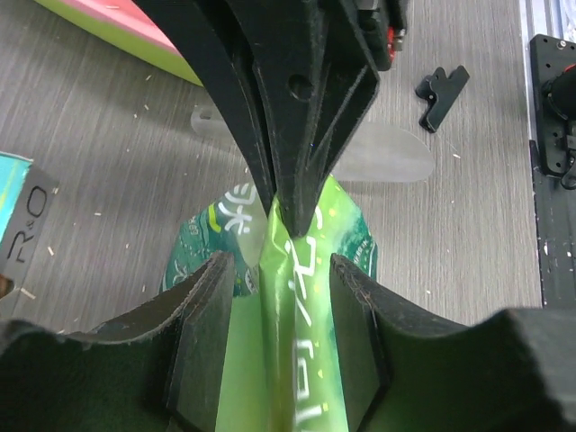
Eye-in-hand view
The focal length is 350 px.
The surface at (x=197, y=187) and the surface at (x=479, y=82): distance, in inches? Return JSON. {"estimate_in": 14.3}
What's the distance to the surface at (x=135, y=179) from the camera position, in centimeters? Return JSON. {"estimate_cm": 32.4}
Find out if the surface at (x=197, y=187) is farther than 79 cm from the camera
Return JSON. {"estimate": false}
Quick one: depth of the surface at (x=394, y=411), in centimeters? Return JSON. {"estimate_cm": 7.0}
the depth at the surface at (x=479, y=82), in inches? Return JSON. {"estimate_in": 16.9}
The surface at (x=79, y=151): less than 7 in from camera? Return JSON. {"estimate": false}
